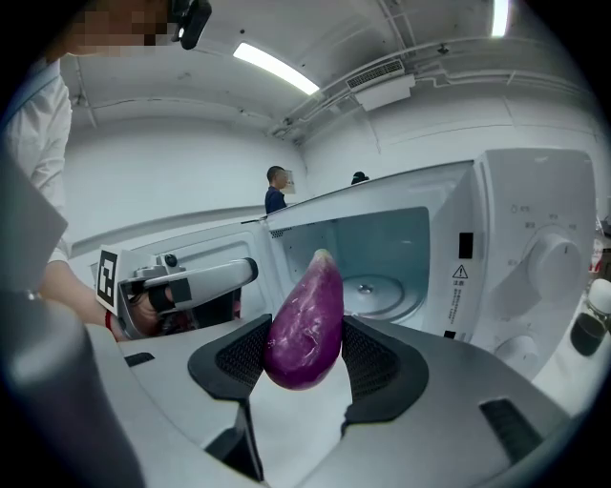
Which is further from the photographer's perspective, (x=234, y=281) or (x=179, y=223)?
(x=179, y=223)

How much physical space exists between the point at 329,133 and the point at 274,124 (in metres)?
1.184

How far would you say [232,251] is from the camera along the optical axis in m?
0.277

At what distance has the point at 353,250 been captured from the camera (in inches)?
18.67

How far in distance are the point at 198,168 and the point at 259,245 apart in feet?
7.958

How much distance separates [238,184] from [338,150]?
212.5cm

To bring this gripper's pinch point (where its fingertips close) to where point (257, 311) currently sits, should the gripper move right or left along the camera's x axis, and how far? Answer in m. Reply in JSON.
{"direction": "left", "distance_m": 0.103}

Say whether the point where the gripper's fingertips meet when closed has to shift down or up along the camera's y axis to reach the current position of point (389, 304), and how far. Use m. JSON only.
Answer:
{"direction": "down", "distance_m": 0.069}

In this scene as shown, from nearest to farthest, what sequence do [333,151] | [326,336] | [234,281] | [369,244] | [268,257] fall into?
[326,336] → [234,281] → [268,257] → [369,244] → [333,151]

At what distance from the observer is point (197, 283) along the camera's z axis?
0.107 m

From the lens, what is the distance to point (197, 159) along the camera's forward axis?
171.8cm

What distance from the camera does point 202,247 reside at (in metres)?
0.236

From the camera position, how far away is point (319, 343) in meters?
0.076

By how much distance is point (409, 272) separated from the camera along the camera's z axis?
0.343 m

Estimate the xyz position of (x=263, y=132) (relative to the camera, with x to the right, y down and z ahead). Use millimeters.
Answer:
(-897, -2348, 2473)

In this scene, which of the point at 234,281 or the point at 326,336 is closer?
the point at 326,336

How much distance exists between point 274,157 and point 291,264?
3064 millimetres

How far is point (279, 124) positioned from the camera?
2.260 m

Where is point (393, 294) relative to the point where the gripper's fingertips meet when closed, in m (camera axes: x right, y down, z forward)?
(0.204, 0.058, 0.181)

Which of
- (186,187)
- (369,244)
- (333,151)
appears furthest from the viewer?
(333,151)

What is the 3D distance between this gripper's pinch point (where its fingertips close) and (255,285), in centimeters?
22.1

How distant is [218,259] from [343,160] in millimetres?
3165

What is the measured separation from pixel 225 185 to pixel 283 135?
1.760 m

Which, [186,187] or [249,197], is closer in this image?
[186,187]

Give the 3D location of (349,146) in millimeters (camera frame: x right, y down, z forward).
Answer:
(877, -1992, 2507)

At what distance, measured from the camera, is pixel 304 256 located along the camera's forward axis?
16.37 inches

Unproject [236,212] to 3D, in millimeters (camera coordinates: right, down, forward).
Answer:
(-1198, -564, 2294)
